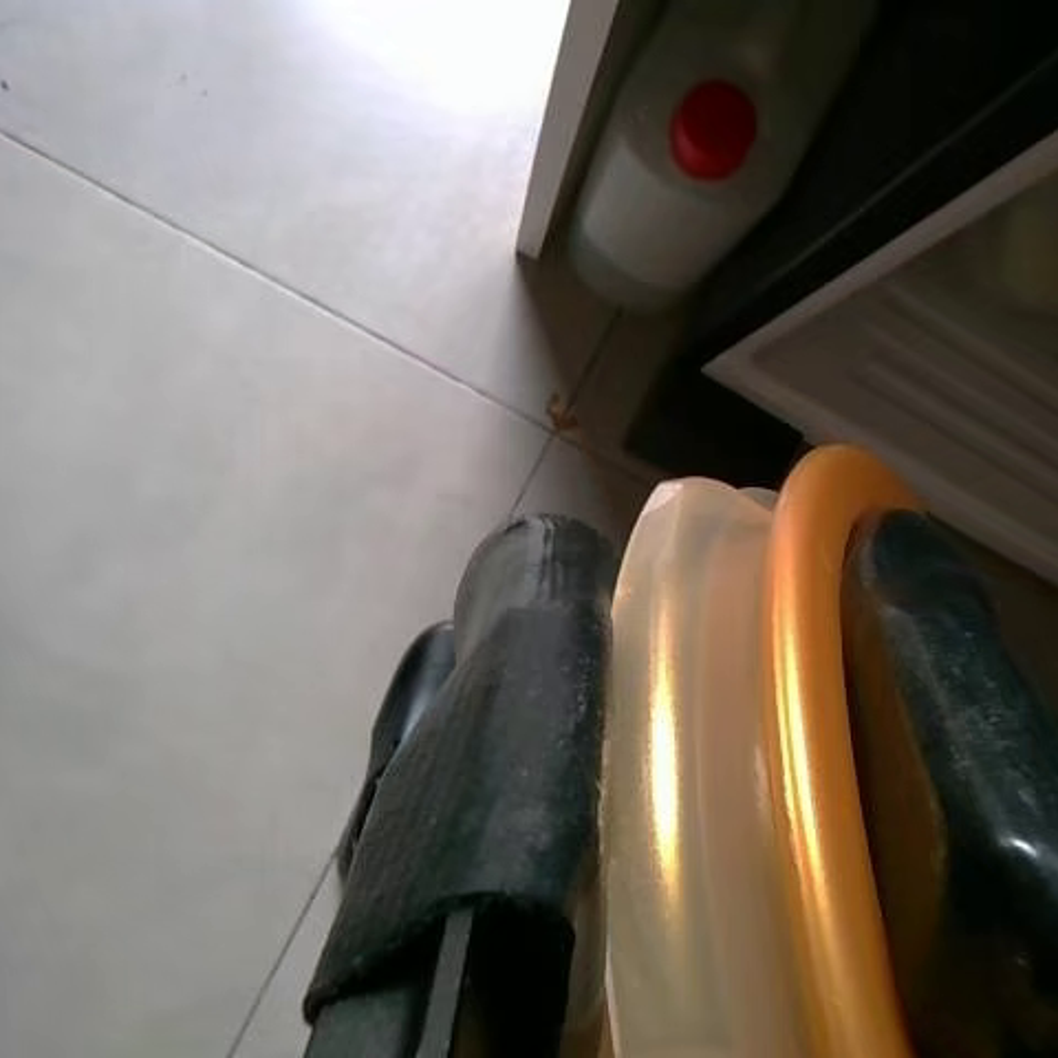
Q: What's the grasp width for the red cap?
A. 1.5 inches
B. 0.9 inches
A: A
Q: Distance of the red cap from the lens?
A. 31.5 inches
B. 16.3 inches
A: B
